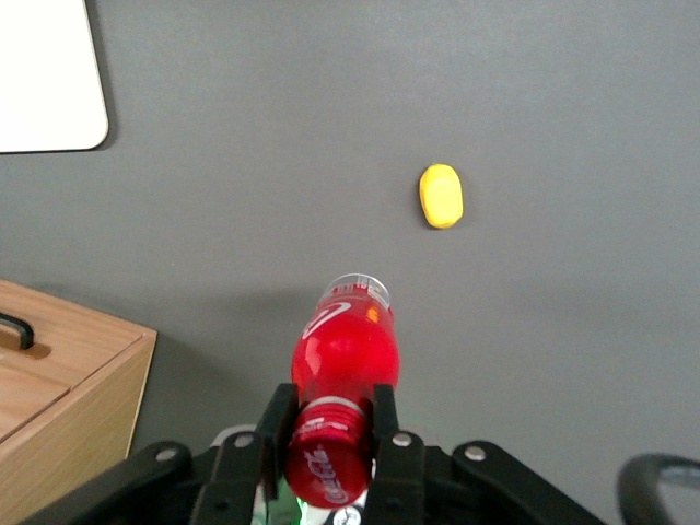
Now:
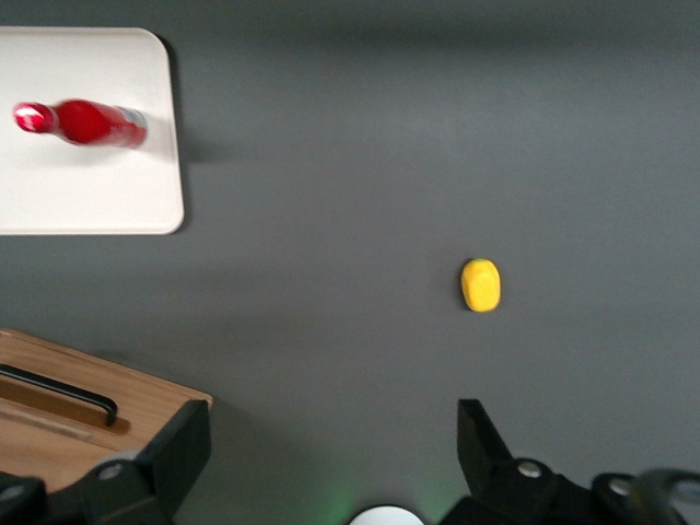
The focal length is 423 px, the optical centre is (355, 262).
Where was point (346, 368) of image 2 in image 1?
[298, 297]
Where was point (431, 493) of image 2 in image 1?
hidden
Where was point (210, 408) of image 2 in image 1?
[153, 343]
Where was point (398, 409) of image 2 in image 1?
hidden
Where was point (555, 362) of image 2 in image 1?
[536, 288]
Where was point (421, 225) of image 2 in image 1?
[371, 128]
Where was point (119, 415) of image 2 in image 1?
[40, 340]
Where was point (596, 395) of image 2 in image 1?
[587, 327]
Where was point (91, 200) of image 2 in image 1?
[9, 114]
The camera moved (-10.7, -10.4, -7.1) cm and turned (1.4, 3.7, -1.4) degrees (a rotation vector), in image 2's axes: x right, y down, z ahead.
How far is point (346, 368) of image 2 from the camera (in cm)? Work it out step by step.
Match in image 1: (298, 297)
Lens distortion: small
Without the rotation = (298, 297) rotated by (-1.4, -3.7, 1.4) degrees = (269, 306)
Parallax in x = 269 - 346 = -77 px
Pixels from centre = 269 - 355 = -86 px
Depth = (focal length × move right - pixels from centre × move ahead) / parallax = (423 × (-10.7) - (-86) × (-7.1)) / (-77) = (-4526.1 - 610.6) / (-77) = -5136.7 / (-77) = 66.7 cm
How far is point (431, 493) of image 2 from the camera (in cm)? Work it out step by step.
Match in image 1: hidden, so can't triangulate
Estimated depth ≈ 74.1 cm
